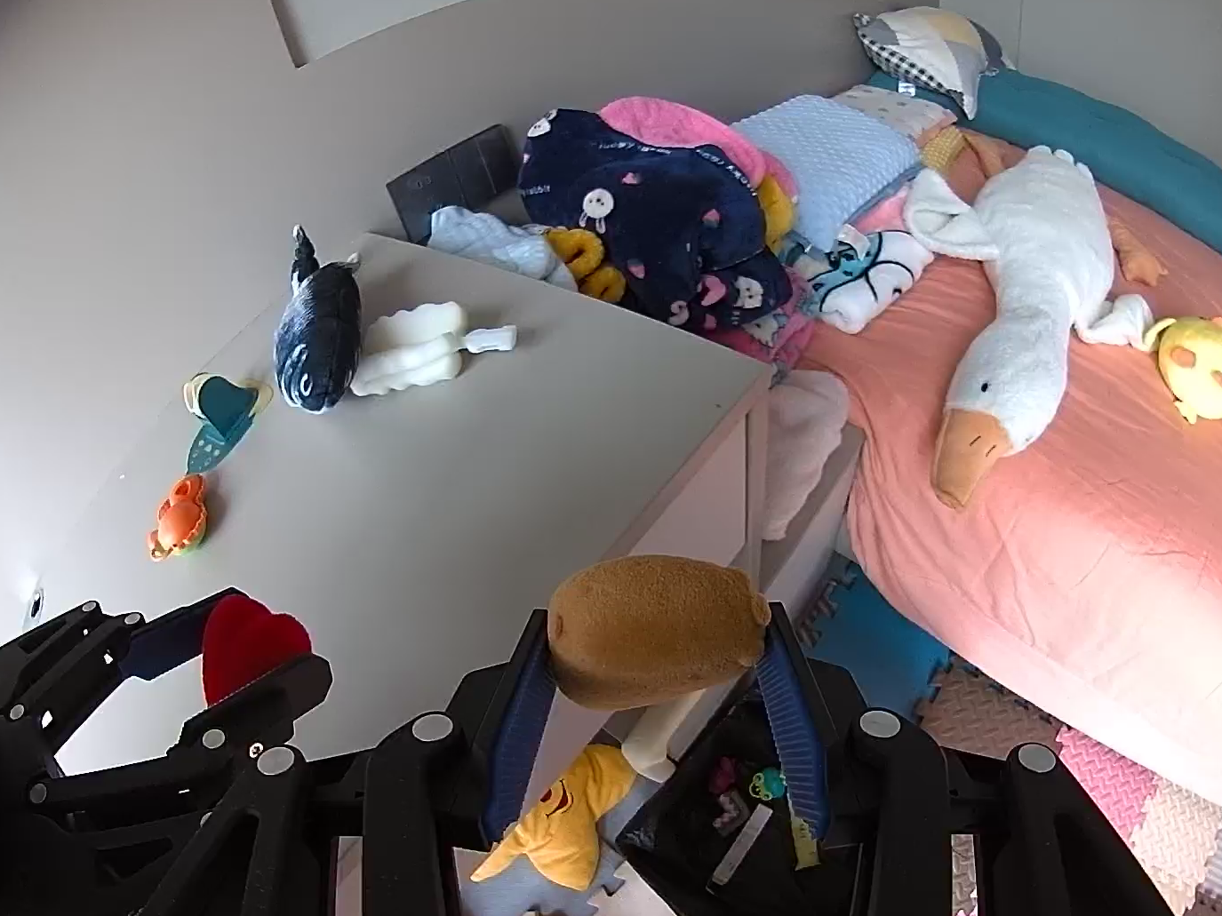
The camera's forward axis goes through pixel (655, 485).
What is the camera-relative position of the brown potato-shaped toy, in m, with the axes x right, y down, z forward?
(-0.003, 0.026, 0.097)
